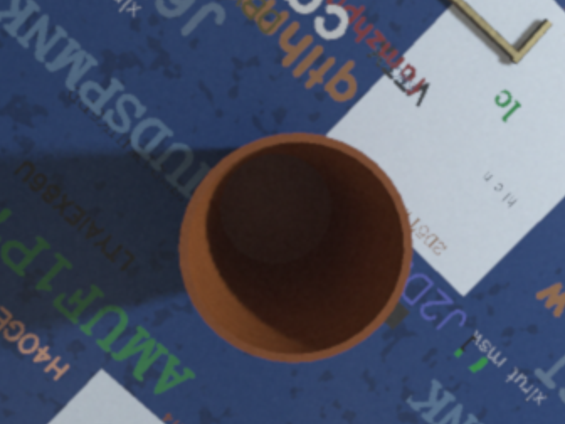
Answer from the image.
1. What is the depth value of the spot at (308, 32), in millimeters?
approximately 358 millimeters
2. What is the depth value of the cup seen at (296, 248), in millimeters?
approximately 370 millimeters
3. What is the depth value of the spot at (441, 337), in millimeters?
approximately 387 millimeters
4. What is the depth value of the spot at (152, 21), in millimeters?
approximately 351 millimeters
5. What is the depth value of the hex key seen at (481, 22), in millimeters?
approximately 360 millimeters
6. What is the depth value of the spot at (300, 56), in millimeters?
approximately 360 millimeters
